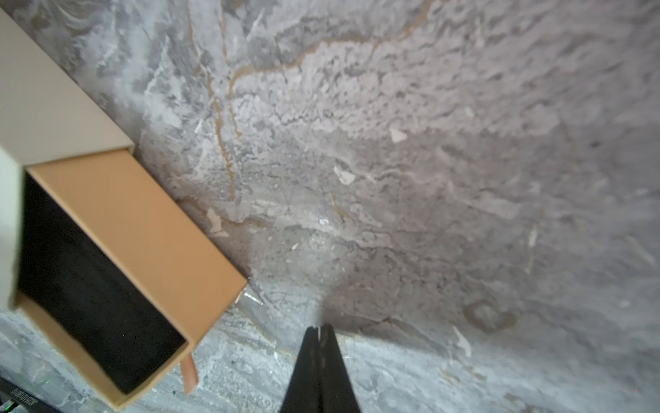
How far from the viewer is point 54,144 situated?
76 mm

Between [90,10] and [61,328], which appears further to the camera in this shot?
[61,328]

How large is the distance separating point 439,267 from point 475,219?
18mm

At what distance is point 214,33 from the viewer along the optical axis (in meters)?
0.074

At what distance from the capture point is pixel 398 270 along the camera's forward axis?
0.281 feet

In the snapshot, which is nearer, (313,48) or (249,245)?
(313,48)

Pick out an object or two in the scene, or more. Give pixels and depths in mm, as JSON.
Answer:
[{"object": "open drawer", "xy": [138, 229], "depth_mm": 83}]

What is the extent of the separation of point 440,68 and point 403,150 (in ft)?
0.068

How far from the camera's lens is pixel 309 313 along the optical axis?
0.104 m

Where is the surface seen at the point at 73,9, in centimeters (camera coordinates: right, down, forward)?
(-9.5, -6.8, 8.4)

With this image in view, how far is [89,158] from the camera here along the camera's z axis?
8.3 cm

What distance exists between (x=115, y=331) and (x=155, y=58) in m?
0.109

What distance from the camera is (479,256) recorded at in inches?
3.00

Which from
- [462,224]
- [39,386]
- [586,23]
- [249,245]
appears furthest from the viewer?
[39,386]

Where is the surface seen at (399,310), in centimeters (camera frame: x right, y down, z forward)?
(2.5, 3.6, 9.1)

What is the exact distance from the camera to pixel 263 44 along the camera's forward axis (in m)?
0.071

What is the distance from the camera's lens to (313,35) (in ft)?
0.220

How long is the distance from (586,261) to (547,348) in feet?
0.101
